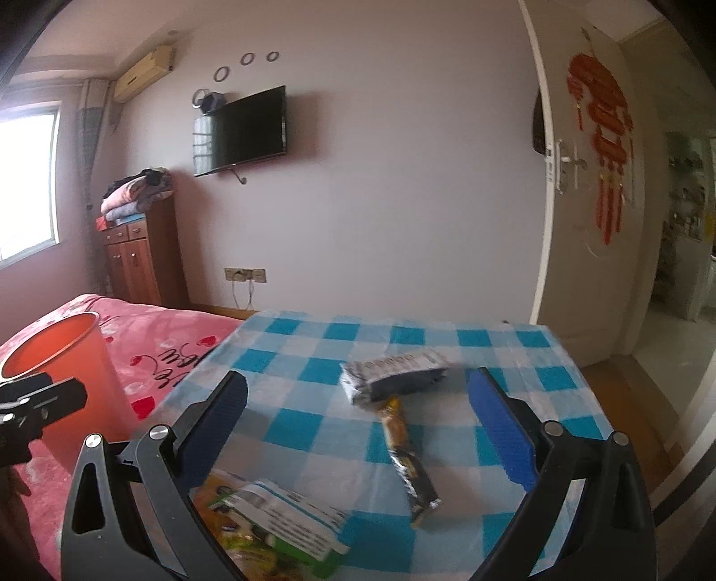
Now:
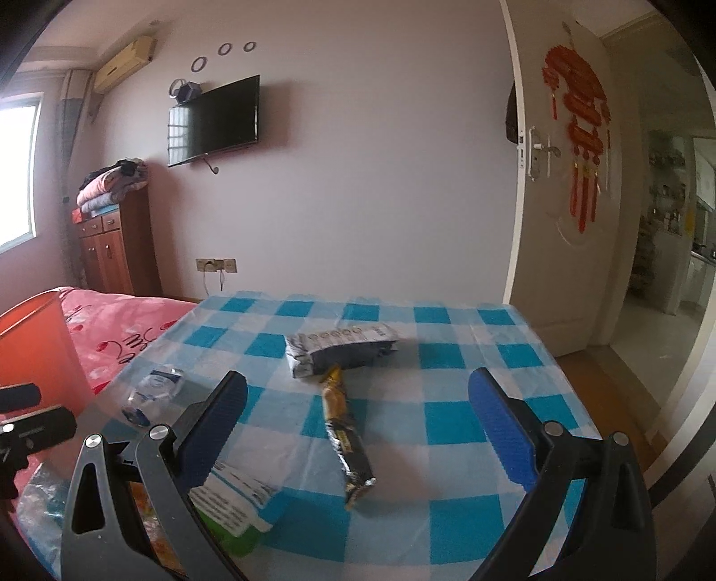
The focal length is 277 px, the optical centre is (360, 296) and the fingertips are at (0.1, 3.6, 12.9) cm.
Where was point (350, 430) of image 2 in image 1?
[413, 456]
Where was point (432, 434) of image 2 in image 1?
[482, 456]
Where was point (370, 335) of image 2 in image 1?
[422, 362]
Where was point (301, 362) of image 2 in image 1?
[362, 392]
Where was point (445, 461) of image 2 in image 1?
[494, 480]
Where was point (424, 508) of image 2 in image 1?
[477, 522]
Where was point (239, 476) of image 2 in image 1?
[316, 505]
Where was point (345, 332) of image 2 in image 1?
[399, 359]
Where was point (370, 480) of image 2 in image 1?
[434, 501]
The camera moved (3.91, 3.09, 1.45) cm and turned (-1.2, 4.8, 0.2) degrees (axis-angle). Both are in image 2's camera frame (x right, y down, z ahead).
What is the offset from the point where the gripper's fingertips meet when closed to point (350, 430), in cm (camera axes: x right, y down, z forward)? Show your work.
In image 1: (413, 456)
Lens distortion: too large to triangulate
Depth by eye ≈ 21.5 cm
Right of the camera ≈ -0.8 cm
Down from the camera ≈ 11.4 cm
From the fingertips = (right, down, depth) - fingertips = (-0.8, 11.4, 21.5) - (0.1, 3.6, 12.9) = (-0.9, 7.8, 8.6) cm
If I closed now, would that point be between the fingertips? no
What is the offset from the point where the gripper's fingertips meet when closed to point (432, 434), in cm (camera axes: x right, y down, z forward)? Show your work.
In image 1: (482, 456)
Lens distortion: too large to triangulate
Depth by eye ≈ 22.3 cm
Right of the camera ≈ 6.6 cm
Down from the camera ≈ 12.6 cm
From the fingertips = (right, down, depth) - fingertips = (6.6, 12.6, 22.3) - (0.1, 3.6, 12.9) = (6.5, 9.0, 9.4) cm
If I closed now, would that point be between the fingertips? no
